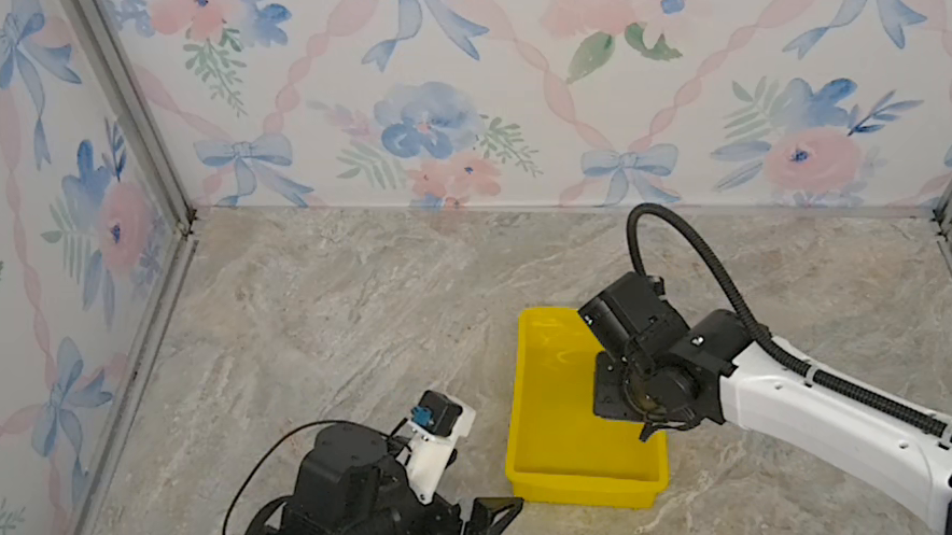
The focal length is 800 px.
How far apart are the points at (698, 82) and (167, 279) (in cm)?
82.4
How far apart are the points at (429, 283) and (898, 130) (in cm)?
70.0
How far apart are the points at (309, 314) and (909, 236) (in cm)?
88.5
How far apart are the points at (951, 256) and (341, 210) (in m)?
0.93
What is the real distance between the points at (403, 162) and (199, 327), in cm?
37.1
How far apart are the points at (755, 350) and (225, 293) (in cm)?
78.9
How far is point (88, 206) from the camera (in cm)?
102.4
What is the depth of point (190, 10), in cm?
100.1
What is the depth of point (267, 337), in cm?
108.7
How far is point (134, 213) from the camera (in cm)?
114.4
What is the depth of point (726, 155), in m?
1.18
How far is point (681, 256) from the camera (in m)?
1.18
